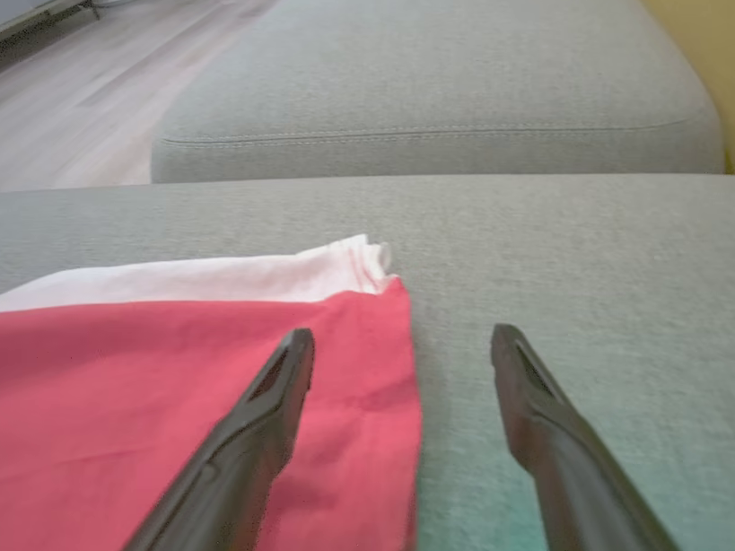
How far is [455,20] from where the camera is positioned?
47.8cm

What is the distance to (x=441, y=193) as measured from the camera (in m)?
0.250

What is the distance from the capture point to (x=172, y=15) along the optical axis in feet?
7.742

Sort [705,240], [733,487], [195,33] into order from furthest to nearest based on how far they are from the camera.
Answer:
[195,33] > [705,240] > [733,487]

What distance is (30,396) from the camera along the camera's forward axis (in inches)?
5.67

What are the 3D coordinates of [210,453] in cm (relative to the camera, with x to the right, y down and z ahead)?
(-2.6, 2.9, 7.2)

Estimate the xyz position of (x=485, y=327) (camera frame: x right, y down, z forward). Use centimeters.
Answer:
(4.4, 1.9, 16.1)

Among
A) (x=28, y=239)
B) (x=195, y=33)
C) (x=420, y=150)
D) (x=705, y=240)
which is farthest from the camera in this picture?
(x=195, y=33)

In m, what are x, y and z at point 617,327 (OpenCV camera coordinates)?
(0.091, 0.019, 0.154)

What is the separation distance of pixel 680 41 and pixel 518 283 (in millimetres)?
511

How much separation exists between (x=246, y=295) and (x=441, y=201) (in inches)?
4.74

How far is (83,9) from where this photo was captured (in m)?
2.774

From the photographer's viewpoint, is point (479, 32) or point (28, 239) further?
point (479, 32)

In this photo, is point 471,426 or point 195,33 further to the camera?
point 195,33

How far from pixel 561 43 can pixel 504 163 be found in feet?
0.508

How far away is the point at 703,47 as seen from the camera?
44.3 centimetres

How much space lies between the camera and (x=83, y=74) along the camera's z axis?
1.836m

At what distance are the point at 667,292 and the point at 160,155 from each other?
1.467 ft

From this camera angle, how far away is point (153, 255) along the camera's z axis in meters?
0.222

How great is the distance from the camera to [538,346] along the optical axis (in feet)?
0.497

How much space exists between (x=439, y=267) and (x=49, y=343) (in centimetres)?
14.4

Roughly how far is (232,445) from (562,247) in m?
0.168

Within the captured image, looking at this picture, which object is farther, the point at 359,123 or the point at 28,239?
the point at 359,123
